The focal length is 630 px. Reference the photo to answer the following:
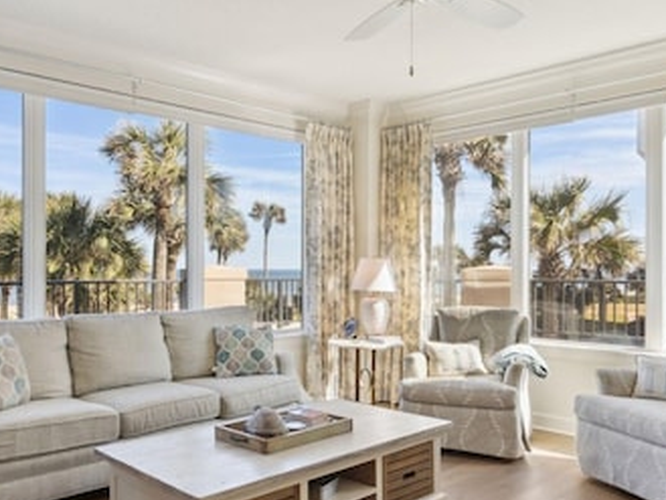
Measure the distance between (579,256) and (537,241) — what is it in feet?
1.11

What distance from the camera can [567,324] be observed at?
476cm

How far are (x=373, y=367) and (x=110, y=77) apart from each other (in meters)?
3.02

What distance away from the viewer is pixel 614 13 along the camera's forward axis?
3720 millimetres

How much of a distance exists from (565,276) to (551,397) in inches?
36.0

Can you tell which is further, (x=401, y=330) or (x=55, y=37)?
(x=401, y=330)

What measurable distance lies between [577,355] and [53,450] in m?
3.54

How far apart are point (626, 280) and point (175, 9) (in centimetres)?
346

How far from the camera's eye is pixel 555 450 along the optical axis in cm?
415

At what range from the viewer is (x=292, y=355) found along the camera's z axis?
4811 millimetres

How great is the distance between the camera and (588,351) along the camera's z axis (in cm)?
451

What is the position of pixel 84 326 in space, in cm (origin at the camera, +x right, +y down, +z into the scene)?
(-151, 47, 369)

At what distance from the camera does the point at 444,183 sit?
5516 millimetres

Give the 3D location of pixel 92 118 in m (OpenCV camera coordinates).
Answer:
(-1.65, -0.89, 4.29)

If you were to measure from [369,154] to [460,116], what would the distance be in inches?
33.3

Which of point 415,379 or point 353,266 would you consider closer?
point 415,379

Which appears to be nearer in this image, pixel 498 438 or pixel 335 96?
pixel 498 438

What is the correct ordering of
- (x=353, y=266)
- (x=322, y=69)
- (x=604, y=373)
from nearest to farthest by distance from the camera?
1. (x=604, y=373)
2. (x=322, y=69)
3. (x=353, y=266)

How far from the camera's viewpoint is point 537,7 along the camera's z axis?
11.9ft

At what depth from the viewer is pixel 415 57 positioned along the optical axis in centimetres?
444

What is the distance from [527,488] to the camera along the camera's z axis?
11.1 feet

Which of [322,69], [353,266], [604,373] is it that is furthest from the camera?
[353,266]

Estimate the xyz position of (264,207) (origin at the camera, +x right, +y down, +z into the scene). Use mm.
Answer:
(-590, -349, 5340)
